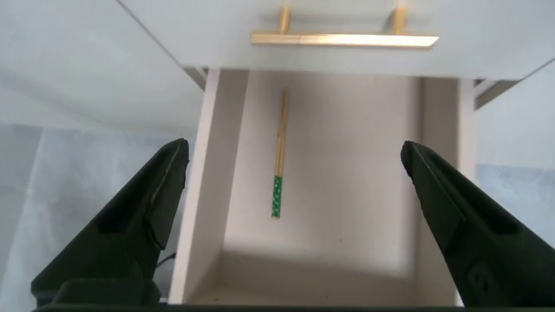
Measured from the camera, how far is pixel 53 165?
1049mm

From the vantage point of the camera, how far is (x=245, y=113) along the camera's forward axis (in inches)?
20.71

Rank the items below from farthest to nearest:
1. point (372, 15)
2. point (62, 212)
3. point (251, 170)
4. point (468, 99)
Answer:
1. point (62, 212)
2. point (251, 170)
3. point (468, 99)
4. point (372, 15)

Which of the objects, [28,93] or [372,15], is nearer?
[372,15]

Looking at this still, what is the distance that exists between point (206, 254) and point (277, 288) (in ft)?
0.458

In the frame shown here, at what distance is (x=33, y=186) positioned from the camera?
3.399 feet

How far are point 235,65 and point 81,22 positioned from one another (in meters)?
0.166

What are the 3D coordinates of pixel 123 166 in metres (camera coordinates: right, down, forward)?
(-0.537, 0.038, 0.998)

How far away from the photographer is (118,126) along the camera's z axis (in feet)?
2.414

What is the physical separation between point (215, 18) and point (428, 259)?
421 millimetres

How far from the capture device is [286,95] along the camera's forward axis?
0.525 m

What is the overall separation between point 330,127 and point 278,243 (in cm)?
22.7

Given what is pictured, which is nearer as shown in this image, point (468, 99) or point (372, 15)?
point (372, 15)

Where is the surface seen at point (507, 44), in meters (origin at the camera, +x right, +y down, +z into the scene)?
(0.223, -0.107, 0.270)

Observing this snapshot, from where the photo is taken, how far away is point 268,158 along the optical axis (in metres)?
0.520

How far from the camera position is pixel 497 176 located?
810mm

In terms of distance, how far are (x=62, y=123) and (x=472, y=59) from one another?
37.18 inches

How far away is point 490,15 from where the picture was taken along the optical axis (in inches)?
9.28

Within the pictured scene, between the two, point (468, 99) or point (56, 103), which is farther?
point (56, 103)

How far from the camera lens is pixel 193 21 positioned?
278 millimetres

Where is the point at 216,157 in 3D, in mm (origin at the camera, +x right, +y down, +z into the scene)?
(-89, 2, 425)

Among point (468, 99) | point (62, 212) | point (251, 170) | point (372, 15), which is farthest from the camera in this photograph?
point (62, 212)

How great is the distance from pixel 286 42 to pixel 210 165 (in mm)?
209
